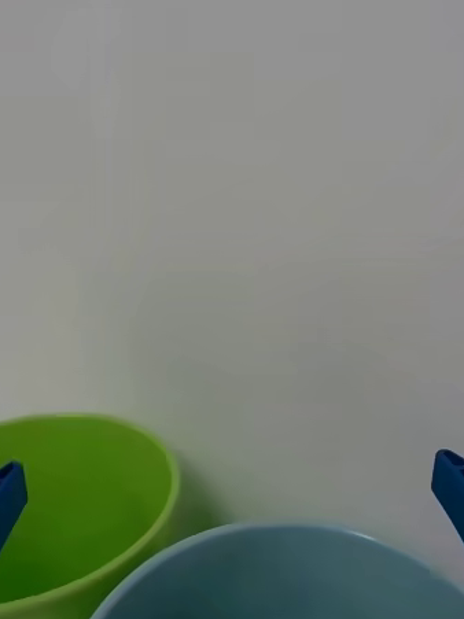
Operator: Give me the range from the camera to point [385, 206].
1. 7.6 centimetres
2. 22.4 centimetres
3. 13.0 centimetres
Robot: 2
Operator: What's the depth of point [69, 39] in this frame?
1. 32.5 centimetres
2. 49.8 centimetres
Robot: 1
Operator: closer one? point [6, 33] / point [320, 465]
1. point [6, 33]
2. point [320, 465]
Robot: 2
